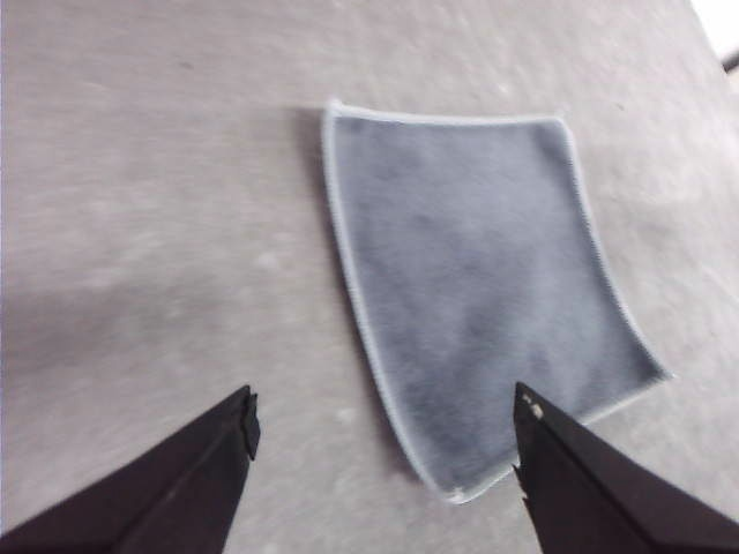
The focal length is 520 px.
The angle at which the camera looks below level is 52 deg.
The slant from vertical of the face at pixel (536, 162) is 82 deg.
